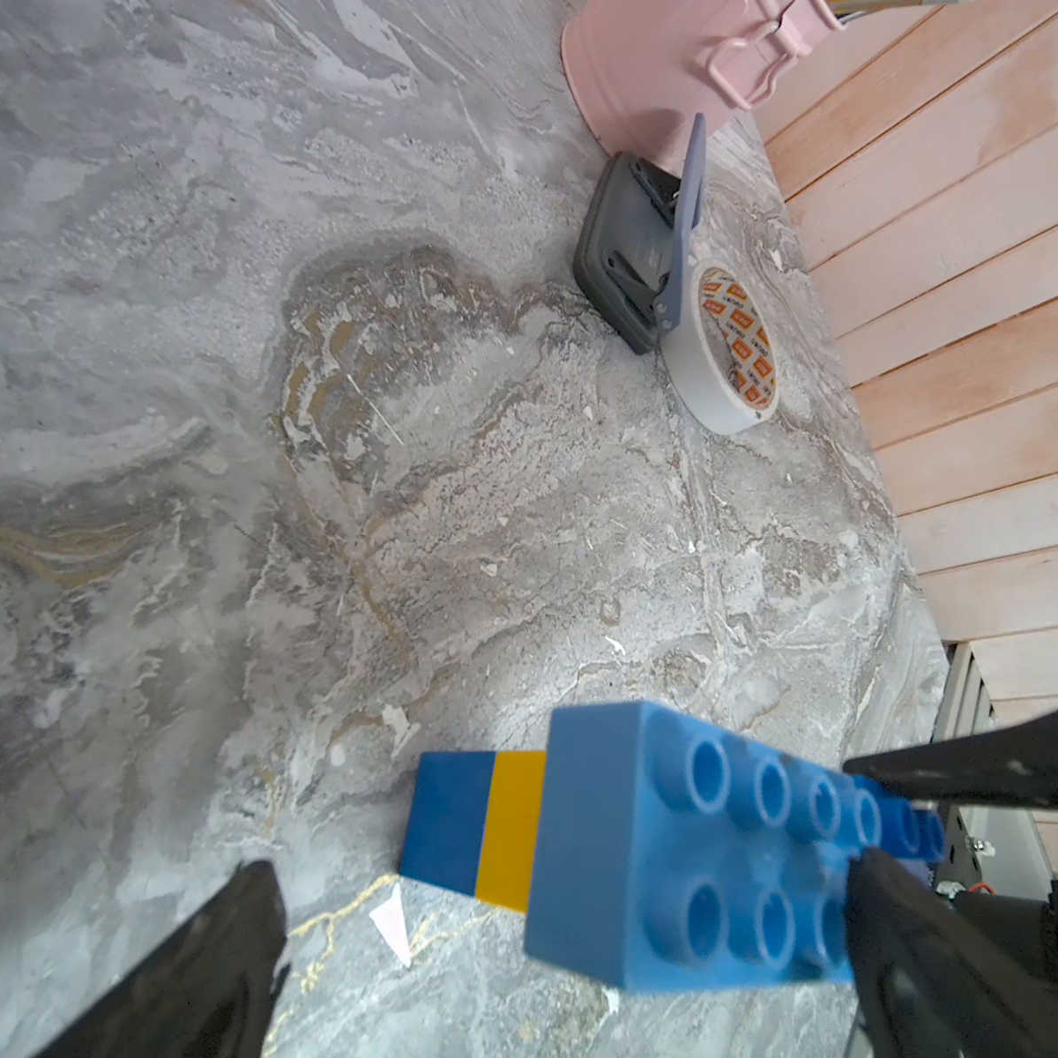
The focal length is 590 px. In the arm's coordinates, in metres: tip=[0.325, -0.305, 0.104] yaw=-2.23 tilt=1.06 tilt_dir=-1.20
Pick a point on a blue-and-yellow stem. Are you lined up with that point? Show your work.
Blue-and-yellow stem: at (468, 823)
Going straight down, the gripper lands at: (565, 876)
Offset right in the image ≈ 0.020 m (as if seen from straight overhead; perspective puts the point's pixel left of the landing spot)
Offset up in the image ≈ 0.005 m
Image right, in the arm's axes = (cos(yaw), sin(yaw)) = (cos(-2.23), sin(-2.23)) = (-0.612, -0.790)
Image up, in the arm's axes = (-sin(yaw), cos(yaw)) = (0.790, -0.612)
Move = offset right * image right + offset up * image up = 0.020 * (-0.612, -0.790) + 0.005 * (0.790, -0.612) = (-0.008, -0.019) m
New position = tip + move = (0.325, -0.305) + (-0.008, -0.019) = (0.317, -0.324) m
Length of the move = sqrt((-0.008)^2 + (-0.019)^2) = 0.021 m
Lined up (within 0.02 m)? 0.021 >= 0.02, so no
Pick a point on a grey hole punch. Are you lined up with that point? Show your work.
Grey hole punch: at (636, 248)
Going straight down, the gripper lands at: (565, 876)
Offset right in the image ≈ 0.106 m
Offset up in the image ≈ 0.249 m
Image right, in the arm's axes = (cos(yaw), sin(yaw)) = (cos(-2.23), sin(-2.23)) = (-0.612, -0.790)
Image up, in the arm's axes = (-sin(yaw), cos(yaw)) = (0.790, -0.612)
Move = offset right * image right + offset up * image up = 0.106 * (-0.612, -0.790) + 0.249 * (0.790, -0.612) = (0.132, -0.236) m
New position = tip + move = (0.325, -0.305) + (0.132, -0.236) = (0.457, -0.541) m
Length of the move = sqrt(0.132^2 + (-0.236)^2) = 0.270 m
Lined up (within 0.02 m)? 0.270 >= 0.02, so no
